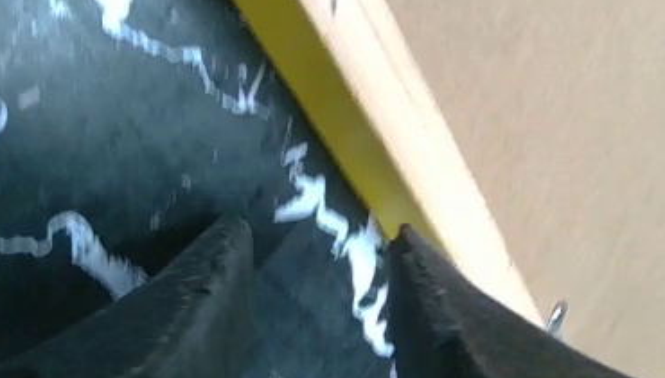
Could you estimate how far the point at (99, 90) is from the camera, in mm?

124

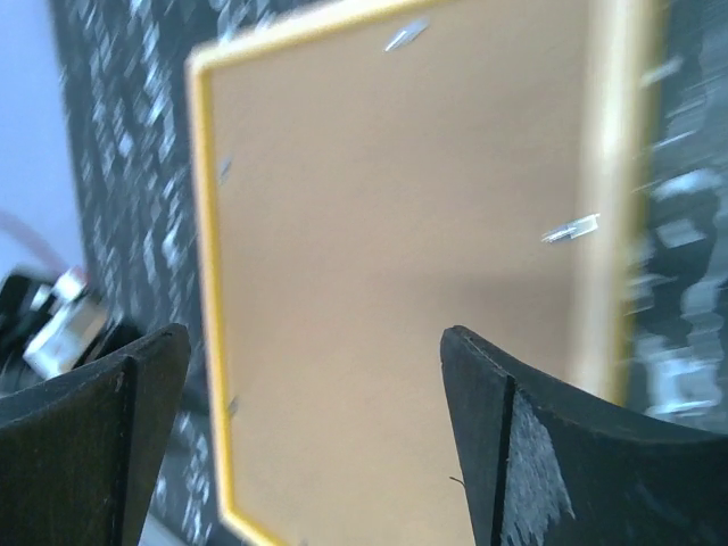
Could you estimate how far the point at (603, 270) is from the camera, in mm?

235

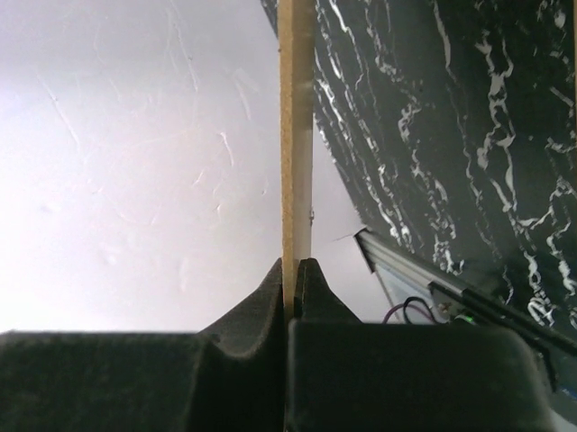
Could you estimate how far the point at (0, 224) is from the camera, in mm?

575

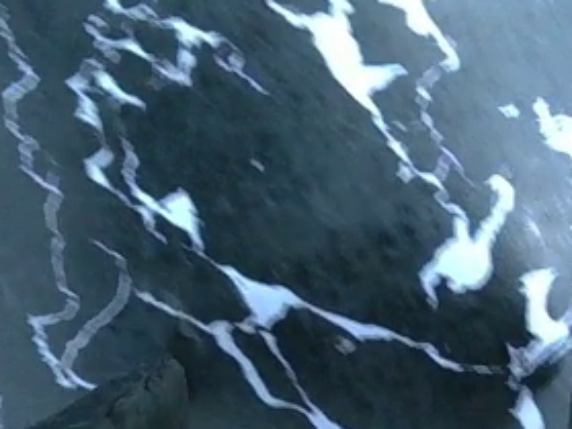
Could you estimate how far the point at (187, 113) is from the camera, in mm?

143

